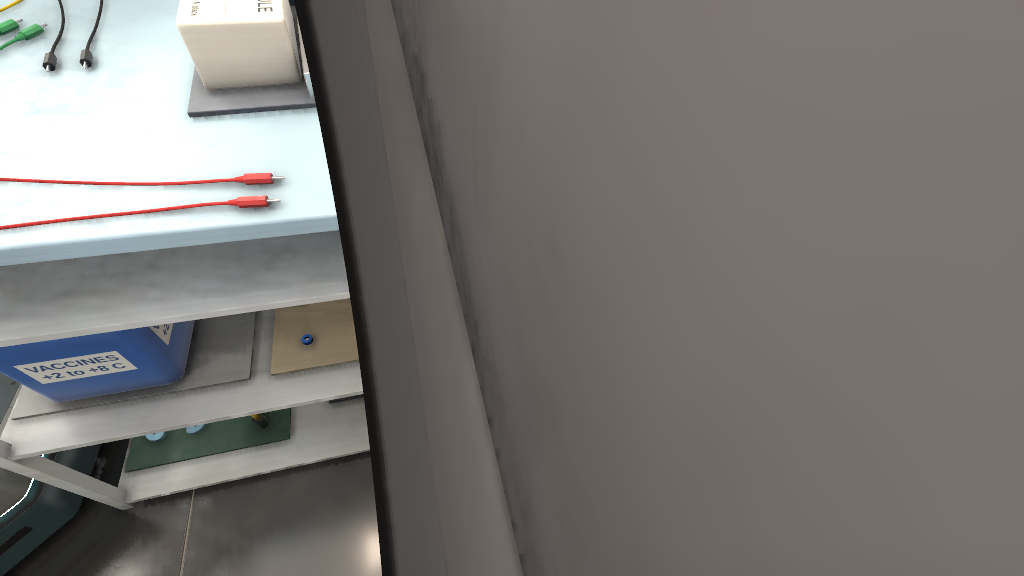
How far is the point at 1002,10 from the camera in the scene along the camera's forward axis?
0.11 metres

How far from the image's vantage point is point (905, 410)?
0.491 ft

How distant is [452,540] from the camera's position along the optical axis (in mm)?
997

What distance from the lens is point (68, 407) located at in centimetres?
74.5

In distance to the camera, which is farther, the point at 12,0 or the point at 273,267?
the point at 12,0

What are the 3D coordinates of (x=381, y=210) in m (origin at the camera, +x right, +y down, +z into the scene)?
(-0.018, -0.011, 0.062)

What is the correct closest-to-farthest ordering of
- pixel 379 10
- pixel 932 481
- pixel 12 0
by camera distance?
pixel 932 481 < pixel 12 0 < pixel 379 10

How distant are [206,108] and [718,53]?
61.2cm

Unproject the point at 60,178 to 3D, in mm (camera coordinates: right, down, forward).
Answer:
(-485, -118, 471)

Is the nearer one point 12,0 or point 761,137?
point 761,137

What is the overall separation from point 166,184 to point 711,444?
57.7 cm

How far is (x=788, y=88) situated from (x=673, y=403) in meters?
0.19

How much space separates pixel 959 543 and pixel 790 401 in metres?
0.07

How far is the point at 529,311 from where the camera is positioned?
0.60 m

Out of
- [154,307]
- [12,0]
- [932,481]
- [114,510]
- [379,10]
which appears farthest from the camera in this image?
[379,10]

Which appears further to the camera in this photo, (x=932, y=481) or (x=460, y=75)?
(x=460, y=75)

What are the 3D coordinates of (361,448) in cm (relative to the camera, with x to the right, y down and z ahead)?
(-36.4, 38.8, 106.1)

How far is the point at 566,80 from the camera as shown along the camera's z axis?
37.8 centimetres

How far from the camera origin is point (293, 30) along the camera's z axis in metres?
0.67

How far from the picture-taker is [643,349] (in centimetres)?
31.6

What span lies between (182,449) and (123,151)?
79.7 centimetres

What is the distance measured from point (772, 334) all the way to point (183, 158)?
613mm

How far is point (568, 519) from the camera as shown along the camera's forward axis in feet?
1.85
